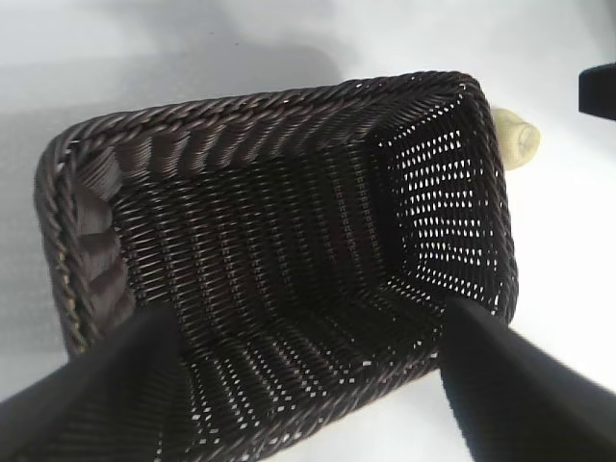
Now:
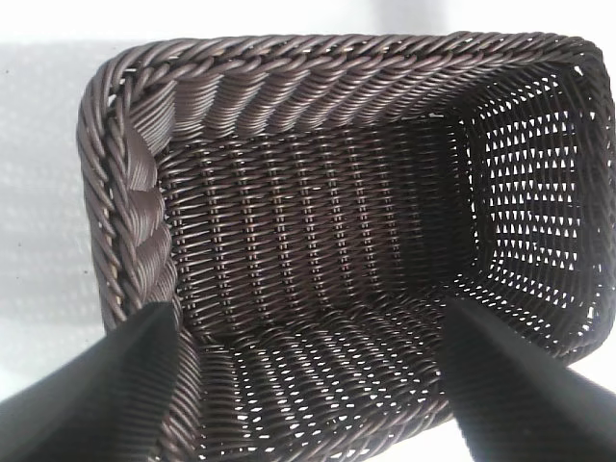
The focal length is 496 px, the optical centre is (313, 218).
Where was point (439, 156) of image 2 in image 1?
[365, 175]
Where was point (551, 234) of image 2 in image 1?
[460, 235]
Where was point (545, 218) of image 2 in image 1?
[453, 221]
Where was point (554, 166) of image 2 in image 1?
[455, 177]
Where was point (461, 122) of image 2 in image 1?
[380, 145]
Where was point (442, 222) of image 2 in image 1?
[372, 233]
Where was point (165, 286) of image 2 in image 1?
[123, 311]
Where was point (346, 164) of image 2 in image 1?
[281, 190]
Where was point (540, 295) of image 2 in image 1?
[456, 288]
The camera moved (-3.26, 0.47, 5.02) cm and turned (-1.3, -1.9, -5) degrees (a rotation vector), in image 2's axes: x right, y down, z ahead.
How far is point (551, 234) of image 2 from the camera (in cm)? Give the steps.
Same point in image 1: (460, 235)
Lens distortion: small
Without the rotation = (460, 235) rotated by (1.3, 1.9, 5) degrees = (476, 237)
Disparity in x = 476 - 551 = -75 px
Pixels from centre = 476 - 313 = 163 px
Depth = (focal length * move right - pixels from centre * move ahead) / disparity = (496 * (-3.26) - 163 * 5.02) / (-75) = (-1616.96 - 818.26) / (-75) = -2435.22 / (-75) = 32.5 cm
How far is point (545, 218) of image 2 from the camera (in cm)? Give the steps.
Same point in image 1: (453, 221)
Lens distortion: small
Without the rotation = (453, 221) rotated by (1.3, 1.9, 5) degrees = (471, 223)
Disparity in x = 471 - 545 = -74 px
Pixels from centre = 471 - 313 = 158 px
Depth = (focal length * move right - pixels from centre * move ahead) / disparity = (496 * (-3.26) - 158 * 5.02) / (-74) = (-1616.96 - 793.16) / (-74) = -2410.12 / (-74) = 32.6 cm
